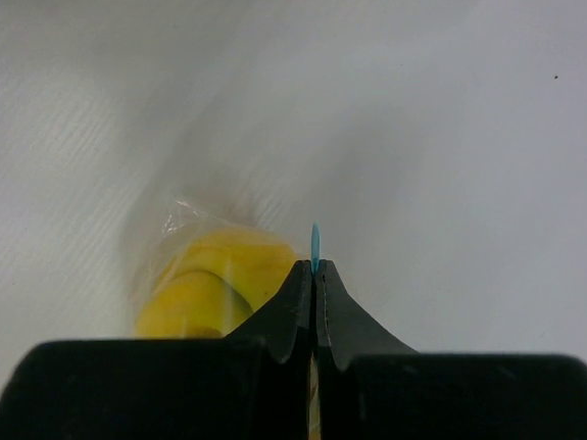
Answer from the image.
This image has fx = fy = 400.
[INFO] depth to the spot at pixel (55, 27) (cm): 18.7
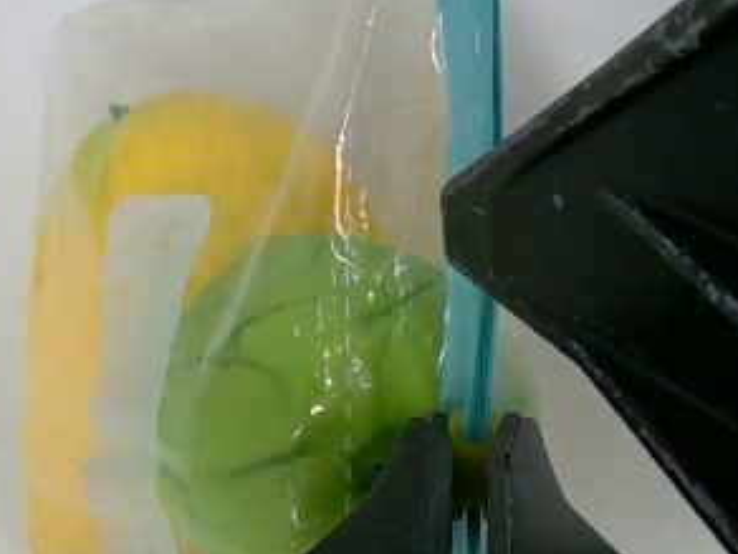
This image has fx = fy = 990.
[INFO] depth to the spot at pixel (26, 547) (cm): 29.0
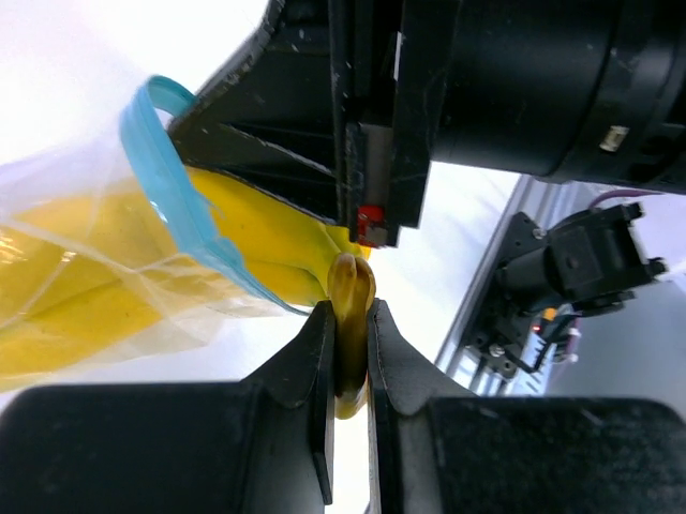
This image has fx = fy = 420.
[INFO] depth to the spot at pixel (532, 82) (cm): 9.3
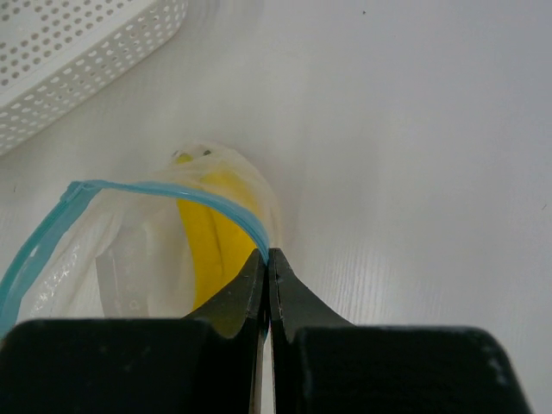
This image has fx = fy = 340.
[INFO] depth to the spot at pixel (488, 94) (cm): 32.6
